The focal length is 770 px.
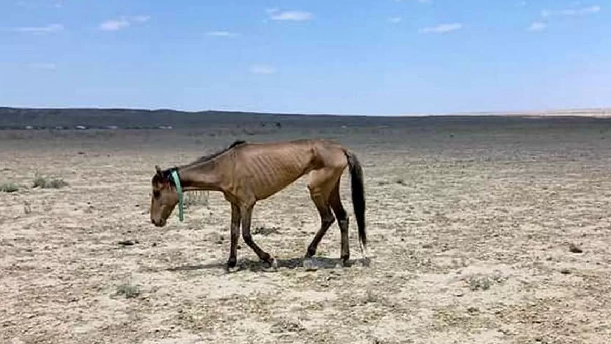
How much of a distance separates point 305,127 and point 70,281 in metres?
70.3

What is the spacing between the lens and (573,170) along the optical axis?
2058cm

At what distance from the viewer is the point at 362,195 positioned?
30.2ft

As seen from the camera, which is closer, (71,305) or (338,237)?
(71,305)

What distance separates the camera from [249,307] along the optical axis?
7.31 m

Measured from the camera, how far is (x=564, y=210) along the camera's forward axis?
13052 millimetres

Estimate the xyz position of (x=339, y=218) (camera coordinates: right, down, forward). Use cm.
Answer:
(41, 57, 931)

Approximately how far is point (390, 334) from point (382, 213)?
7033 millimetres

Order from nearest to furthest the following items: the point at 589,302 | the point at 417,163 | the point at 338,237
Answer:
the point at 589,302 → the point at 338,237 → the point at 417,163

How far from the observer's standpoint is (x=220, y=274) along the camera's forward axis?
874 cm

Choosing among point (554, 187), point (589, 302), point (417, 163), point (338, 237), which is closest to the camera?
point (589, 302)

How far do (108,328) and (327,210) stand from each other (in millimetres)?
3338

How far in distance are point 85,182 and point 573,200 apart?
12313 millimetres

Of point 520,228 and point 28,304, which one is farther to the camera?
point 520,228

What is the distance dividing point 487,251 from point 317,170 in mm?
2491

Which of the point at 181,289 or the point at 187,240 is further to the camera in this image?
the point at 187,240

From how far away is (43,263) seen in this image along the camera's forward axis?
9522 mm

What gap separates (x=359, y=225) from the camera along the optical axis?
9289 millimetres

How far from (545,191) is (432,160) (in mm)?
10836

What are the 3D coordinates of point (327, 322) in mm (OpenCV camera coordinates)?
(191, 1334, 6750)

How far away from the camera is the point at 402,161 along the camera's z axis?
2675 cm

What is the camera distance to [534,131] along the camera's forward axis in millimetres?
53012

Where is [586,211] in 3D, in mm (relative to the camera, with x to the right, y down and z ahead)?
(4723, 669, 12840)
